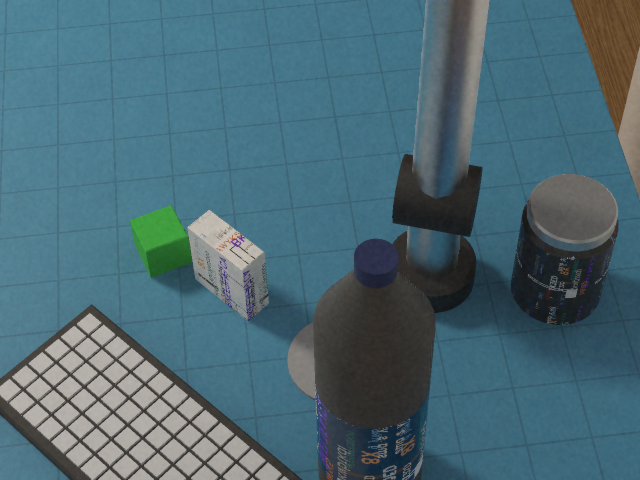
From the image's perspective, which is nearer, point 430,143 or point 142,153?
point 430,143

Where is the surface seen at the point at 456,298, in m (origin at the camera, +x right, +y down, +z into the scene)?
(0.126, 0.054, 1.220)

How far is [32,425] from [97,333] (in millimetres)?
105

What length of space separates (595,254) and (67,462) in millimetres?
485

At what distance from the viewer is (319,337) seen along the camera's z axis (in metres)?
0.938

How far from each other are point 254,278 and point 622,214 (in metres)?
0.377

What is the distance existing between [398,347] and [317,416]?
0.481 feet

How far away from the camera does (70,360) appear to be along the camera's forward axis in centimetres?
118.7

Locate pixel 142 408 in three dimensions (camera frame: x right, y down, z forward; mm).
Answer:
(-156, 148, 1160)

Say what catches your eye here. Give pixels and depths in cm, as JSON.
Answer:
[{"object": "cube", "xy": [161, 241], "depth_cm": 123.5}, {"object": "bottle", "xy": [372, 370], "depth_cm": 92.1}]

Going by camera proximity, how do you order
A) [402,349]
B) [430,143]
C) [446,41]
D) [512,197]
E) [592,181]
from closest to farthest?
1. [402,349]
2. [446,41]
3. [430,143]
4. [592,181]
5. [512,197]

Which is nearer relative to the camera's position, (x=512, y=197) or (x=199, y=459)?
(x=199, y=459)

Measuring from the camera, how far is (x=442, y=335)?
1.217 meters

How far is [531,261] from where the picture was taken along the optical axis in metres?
1.165

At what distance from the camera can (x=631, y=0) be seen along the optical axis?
242.1 cm

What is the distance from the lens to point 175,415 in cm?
115.2

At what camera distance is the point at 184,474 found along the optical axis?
3.676ft

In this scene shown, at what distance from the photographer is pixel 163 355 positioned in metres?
1.209
